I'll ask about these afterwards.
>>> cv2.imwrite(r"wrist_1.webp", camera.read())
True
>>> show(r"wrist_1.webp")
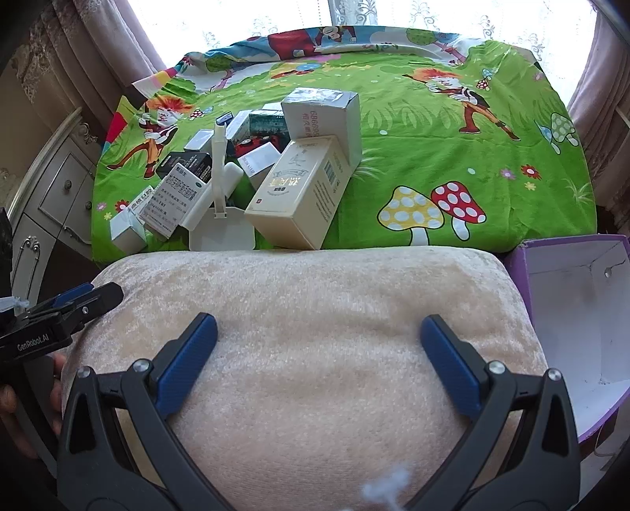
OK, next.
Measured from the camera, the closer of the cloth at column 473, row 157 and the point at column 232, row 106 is the cloth at column 473, row 157.
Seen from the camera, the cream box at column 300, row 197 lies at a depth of 17.5 centimeters.
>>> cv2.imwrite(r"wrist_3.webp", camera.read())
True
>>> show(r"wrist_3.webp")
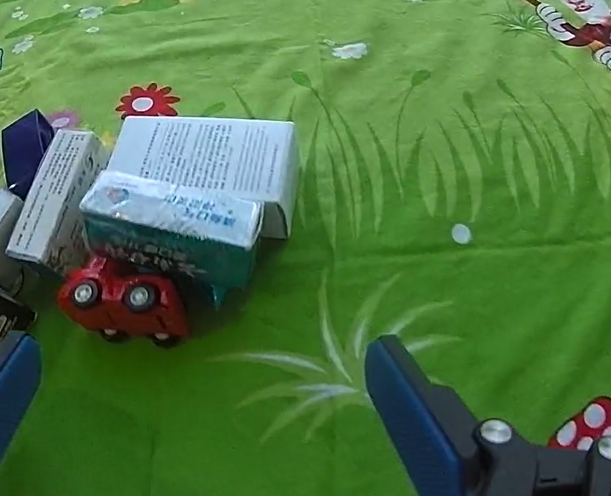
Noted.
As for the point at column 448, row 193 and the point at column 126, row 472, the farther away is the point at column 448, row 193.
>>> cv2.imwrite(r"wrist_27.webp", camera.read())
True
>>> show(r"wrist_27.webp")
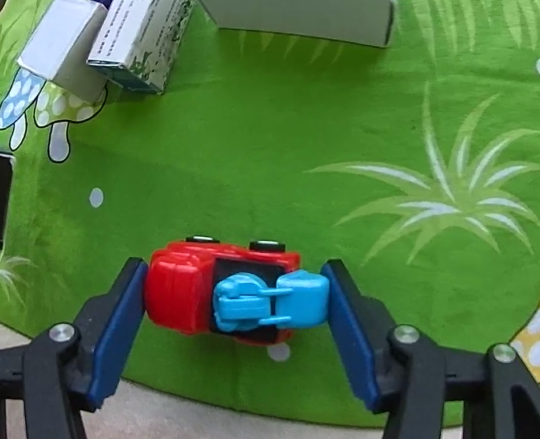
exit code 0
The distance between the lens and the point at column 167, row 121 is 15.6 centimeters.
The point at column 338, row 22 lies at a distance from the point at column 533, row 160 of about 10.6 centimeters.
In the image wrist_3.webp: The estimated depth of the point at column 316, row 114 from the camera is 23.6 centimeters.
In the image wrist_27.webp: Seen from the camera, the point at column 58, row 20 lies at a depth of 12.6 centimeters.
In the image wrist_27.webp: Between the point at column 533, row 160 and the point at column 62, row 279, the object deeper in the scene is the point at column 62, row 279.
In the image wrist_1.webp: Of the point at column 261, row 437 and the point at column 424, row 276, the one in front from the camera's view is the point at column 261, row 437.
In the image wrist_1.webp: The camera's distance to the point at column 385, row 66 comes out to 39.8 centimeters.
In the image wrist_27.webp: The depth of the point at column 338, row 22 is 12.7 centimeters.
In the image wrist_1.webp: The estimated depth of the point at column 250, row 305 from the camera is 11.8 centimeters.
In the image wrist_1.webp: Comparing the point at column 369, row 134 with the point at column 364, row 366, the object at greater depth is the point at column 369, row 134.
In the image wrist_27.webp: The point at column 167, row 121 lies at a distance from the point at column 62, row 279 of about 10.2 centimeters.
